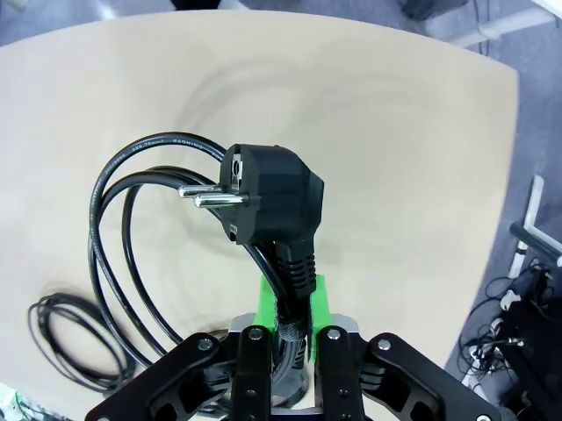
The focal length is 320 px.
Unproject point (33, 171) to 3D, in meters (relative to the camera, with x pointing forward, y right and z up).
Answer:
(0.256, -0.260, 0.049)

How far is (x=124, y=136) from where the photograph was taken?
24.4 centimetres

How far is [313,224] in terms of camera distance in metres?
0.117

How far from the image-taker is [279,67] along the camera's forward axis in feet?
0.735

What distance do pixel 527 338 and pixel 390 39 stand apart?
1.462 meters

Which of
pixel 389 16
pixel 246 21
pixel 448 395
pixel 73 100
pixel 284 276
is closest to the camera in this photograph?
pixel 448 395

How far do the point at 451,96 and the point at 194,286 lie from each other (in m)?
0.286

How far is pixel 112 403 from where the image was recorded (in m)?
0.070

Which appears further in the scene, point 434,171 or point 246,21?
point 434,171

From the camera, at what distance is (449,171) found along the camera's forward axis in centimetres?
24.4

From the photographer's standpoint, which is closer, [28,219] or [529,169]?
[28,219]

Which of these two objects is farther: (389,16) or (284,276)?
(389,16)

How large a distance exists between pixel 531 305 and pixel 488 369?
46.6 centimetres

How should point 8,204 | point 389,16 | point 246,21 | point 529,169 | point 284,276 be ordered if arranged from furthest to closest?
1. point 529,169
2. point 389,16
3. point 8,204
4. point 246,21
5. point 284,276

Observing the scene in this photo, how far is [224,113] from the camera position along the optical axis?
23.7 centimetres

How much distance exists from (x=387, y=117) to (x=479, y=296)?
1418mm

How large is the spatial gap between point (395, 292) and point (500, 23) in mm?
640

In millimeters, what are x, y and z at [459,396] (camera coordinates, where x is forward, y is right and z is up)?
(71, 51, -51)

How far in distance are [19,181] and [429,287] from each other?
444 mm

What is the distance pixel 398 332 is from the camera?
0.298 m

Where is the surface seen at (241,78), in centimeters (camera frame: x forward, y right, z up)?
(22.7, -3.2, 10.8)

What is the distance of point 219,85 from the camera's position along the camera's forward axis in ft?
0.753

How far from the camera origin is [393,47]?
21.5 cm
